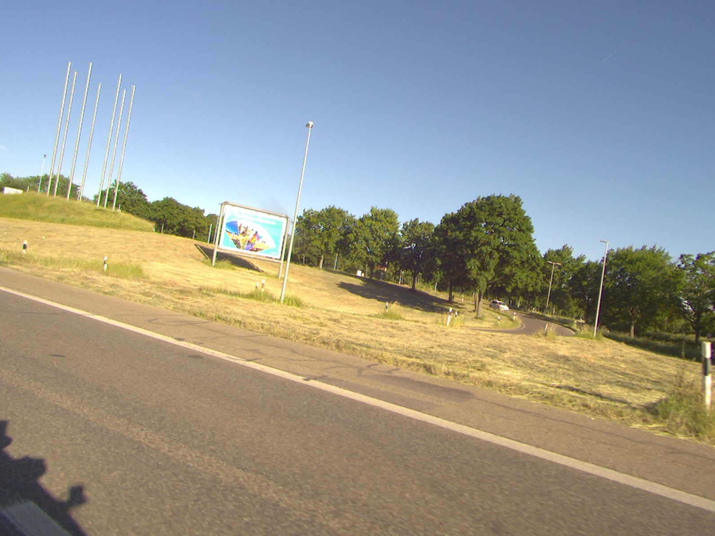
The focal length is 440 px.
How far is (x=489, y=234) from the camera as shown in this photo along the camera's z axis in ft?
179

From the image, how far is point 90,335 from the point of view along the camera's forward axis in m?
7.35

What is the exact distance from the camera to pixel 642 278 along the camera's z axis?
54569 mm

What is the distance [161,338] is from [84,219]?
5971cm

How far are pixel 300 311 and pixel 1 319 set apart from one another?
12802 millimetres

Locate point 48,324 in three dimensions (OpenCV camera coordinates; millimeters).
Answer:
(-5310, 947, 7897)

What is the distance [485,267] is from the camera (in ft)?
158

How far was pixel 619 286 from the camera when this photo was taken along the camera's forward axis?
2399 inches

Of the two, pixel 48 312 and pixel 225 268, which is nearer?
pixel 48 312

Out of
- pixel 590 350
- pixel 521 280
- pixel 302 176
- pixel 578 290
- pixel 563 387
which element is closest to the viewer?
pixel 563 387

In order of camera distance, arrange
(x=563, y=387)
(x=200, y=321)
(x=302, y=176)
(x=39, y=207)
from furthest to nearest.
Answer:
(x=39, y=207)
(x=302, y=176)
(x=200, y=321)
(x=563, y=387)

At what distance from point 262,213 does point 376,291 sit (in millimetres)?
25101

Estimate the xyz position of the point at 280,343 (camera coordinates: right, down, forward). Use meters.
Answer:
(-1.55, 1.49, 9.06)

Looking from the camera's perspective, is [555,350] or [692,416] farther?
[555,350]

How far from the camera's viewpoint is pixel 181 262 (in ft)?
167

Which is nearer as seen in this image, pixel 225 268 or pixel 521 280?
pixel 521 280

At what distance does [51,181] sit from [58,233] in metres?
21.0

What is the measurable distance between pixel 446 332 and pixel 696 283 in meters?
41.4

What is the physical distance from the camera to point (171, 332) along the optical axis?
8618 millimetres

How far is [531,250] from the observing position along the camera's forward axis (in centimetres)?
4618

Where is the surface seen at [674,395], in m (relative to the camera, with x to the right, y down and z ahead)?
(4.71, 1.82, 6.24)

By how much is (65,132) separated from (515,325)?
68270mm

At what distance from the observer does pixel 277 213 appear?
57.6 meters
